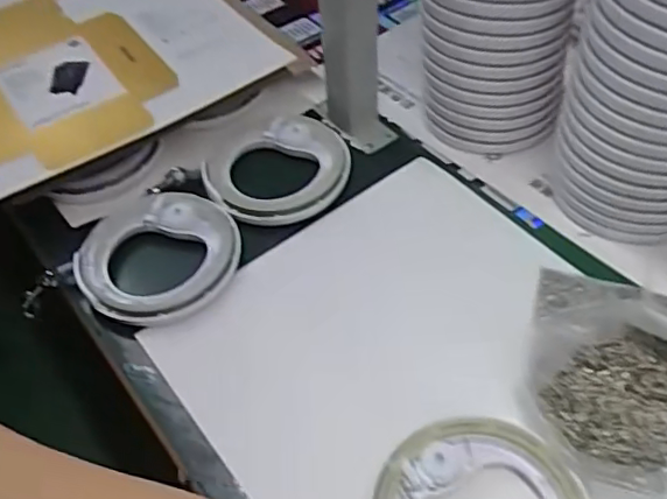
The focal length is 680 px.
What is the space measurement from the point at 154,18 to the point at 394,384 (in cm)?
46.1

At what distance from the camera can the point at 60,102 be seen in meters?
0.648

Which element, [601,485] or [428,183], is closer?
[601,485]

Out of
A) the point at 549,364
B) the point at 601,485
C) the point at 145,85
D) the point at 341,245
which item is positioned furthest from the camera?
the point at 145,85

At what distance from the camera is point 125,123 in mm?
624

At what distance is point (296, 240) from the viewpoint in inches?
23.28

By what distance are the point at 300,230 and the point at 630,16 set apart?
0.987 feet

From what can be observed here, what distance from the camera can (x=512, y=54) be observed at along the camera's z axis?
598 millimetres

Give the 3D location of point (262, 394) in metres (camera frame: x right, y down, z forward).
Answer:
(-0.057, 0.117, 0.548)

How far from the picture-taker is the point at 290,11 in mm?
843

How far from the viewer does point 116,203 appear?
62.0 cm

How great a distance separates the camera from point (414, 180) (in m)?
0.621

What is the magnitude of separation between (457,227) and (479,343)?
0.107 meters

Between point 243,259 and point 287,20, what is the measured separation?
1.298 ft

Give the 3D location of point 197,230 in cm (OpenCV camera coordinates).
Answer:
(-11.7, -1.7, 58.2)

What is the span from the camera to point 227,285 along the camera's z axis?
0.559m

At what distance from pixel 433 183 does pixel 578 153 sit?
12.8cm

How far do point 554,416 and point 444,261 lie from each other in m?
0.172

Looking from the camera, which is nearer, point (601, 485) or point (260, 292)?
point (601, 485)

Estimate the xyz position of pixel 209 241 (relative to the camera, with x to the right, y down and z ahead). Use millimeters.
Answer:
(-106, -6, 580)

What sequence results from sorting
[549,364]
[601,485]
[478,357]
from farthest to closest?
[478,357]
[549,364]
[601,485]

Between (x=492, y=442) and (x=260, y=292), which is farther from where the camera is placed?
(x=260, y=292)

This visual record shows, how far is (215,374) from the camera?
544 millimetres
